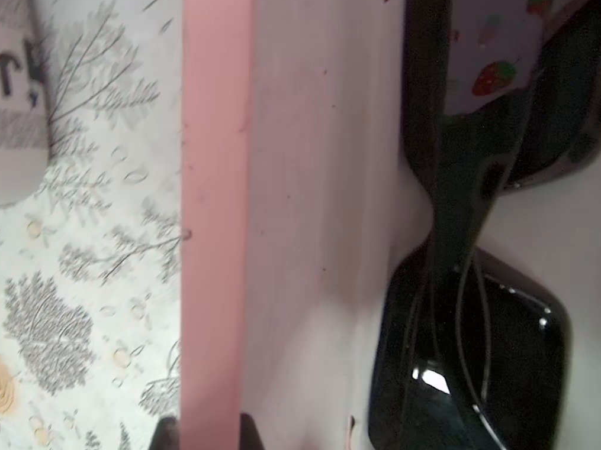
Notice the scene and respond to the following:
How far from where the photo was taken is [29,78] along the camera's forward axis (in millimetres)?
140

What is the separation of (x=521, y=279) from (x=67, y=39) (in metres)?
0.181

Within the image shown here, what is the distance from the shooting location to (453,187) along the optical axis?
0.126 meters

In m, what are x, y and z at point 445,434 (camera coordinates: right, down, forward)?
(0.045, 0.064, 0.147)

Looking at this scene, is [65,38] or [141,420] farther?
[141,420]

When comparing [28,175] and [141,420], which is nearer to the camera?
[28,175]

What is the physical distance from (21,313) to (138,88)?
0.387 feet

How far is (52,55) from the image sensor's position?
145 millimetres

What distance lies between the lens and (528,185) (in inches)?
5.31

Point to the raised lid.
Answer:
(214,114)

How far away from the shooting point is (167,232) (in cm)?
15.9

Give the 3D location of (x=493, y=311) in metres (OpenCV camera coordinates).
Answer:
(0.056, 0.024, 0.139)

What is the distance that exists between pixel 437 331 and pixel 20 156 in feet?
0.539

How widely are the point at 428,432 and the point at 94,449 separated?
15.2cm

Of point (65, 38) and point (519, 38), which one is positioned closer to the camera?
point (519, 38)

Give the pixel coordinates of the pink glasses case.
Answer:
(318, 212)

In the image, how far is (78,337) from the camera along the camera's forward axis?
0.559ft

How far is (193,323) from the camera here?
0.215 feet

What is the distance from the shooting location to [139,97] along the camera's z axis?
148 mm
